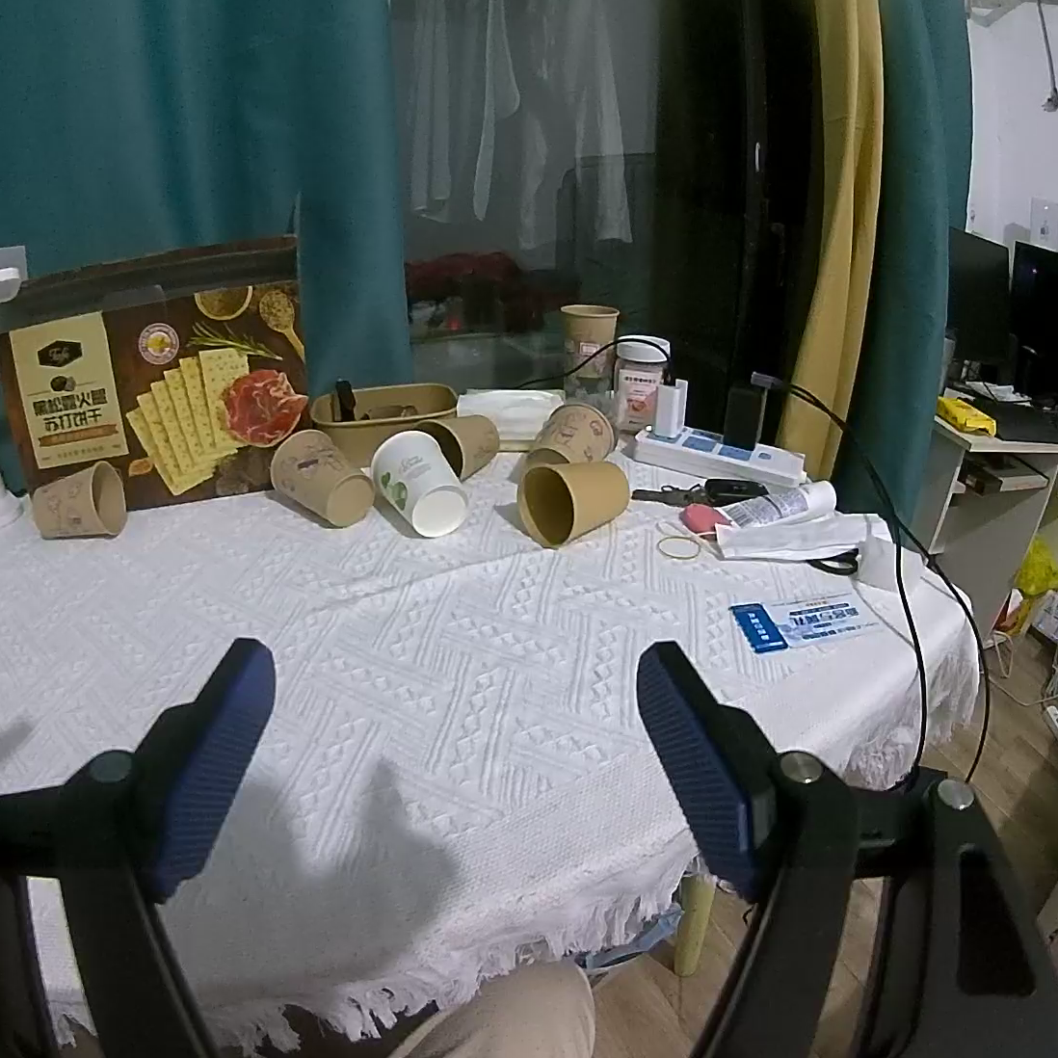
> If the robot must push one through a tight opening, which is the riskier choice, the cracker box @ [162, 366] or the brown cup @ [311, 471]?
the cracker box
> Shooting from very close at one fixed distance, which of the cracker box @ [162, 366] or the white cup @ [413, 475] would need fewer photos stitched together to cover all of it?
the white cup
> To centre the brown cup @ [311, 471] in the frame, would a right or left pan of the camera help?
left
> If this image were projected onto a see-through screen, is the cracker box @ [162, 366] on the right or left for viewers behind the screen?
right
